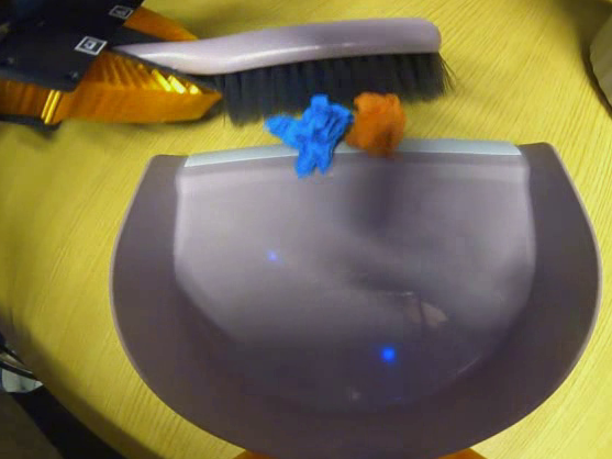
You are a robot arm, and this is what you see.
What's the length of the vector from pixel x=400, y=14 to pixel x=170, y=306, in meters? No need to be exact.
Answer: 0.30 meters
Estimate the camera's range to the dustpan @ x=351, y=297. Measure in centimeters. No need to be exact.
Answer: 16 centimeters
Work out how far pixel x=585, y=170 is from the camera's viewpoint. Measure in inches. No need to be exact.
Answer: 7 inches
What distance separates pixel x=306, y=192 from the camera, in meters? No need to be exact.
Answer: 0.18 meters
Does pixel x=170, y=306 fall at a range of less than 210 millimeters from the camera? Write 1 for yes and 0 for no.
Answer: 1
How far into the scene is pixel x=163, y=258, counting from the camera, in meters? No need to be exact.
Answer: 0.17 meters
